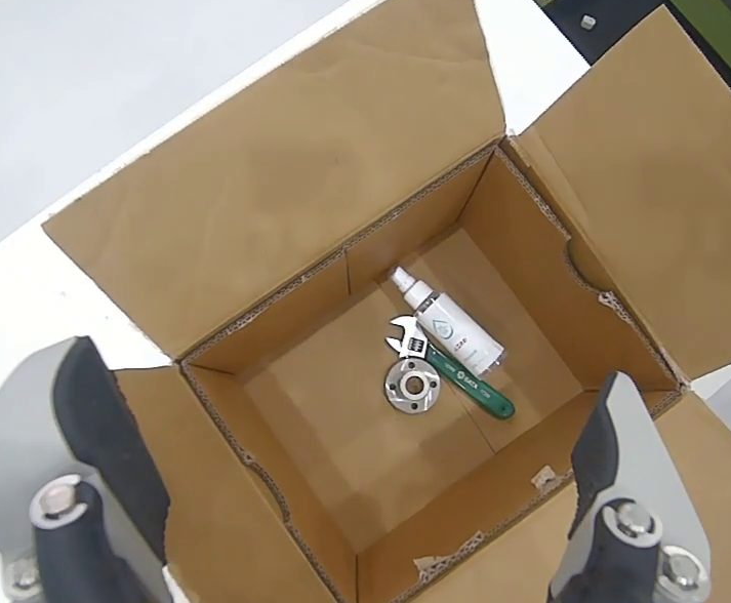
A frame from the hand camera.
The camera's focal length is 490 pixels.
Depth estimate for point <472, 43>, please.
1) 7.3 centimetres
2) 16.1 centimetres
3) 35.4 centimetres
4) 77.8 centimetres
3

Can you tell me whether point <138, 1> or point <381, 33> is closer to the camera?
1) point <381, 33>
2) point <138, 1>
1

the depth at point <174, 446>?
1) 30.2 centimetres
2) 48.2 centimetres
1

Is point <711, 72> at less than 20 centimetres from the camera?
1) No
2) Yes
1

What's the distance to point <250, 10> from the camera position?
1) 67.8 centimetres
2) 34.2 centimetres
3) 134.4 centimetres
3

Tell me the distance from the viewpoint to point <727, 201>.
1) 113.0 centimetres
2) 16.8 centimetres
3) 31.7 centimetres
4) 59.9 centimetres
3

